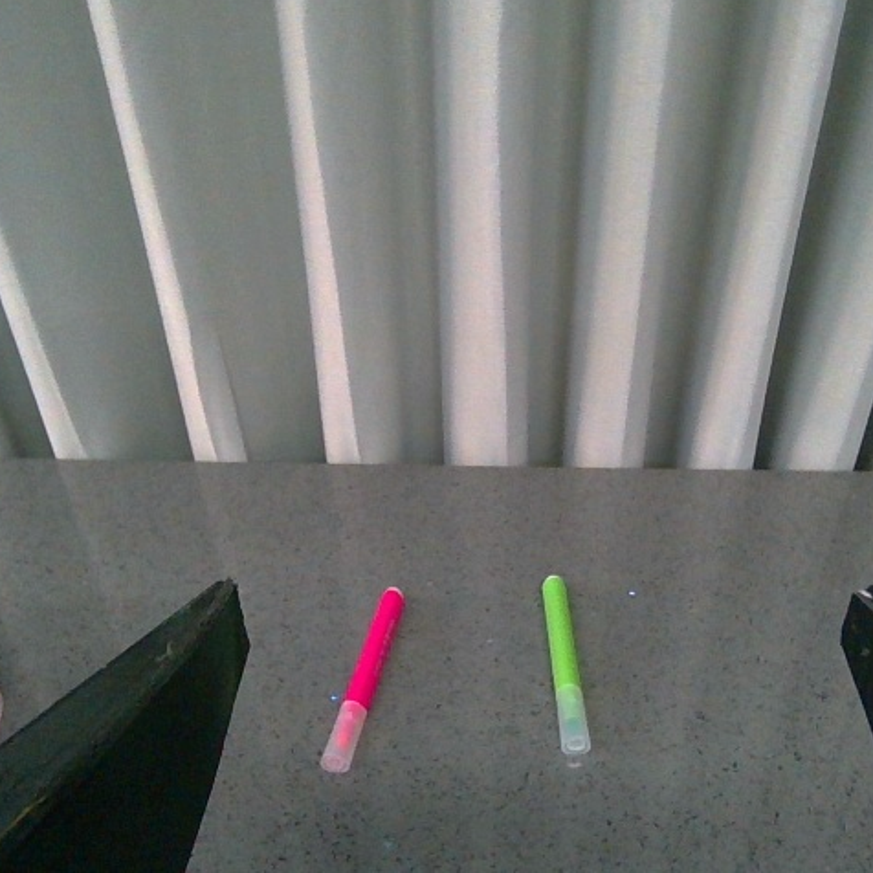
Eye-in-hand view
Describe the move, relative to the hand, that would put the fingertips at the pink pen at pixel (364, 685). [inches] Round it.
About 3 inches left, 10 inches down and 9 inches forward.
